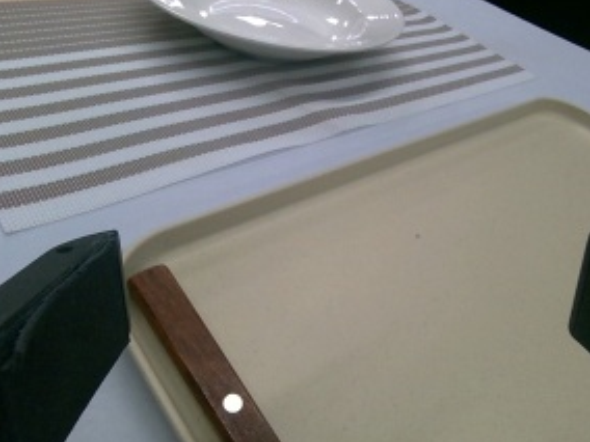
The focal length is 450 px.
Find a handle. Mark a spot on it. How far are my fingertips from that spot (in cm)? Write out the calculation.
Where the fingertips would meet: pixel (342, 264), depth ≈ 11.2 cm
Handle: pixel (217, 372), depth ≈ 14.8 cm
Forward = object depth - fingertip depth = 14.8 - 11.2 = 3.6 cm
Right of the fingertips ≈ -3.8 cm
Down from the fingertips ≈ 3.8 cm
Distance = √(forward² + right² + down²) = √(3.6² + (-3.8)² + 3.8²) = 6.5 cm
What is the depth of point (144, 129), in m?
0.25
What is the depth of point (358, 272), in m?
0.21
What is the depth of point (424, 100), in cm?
34.6
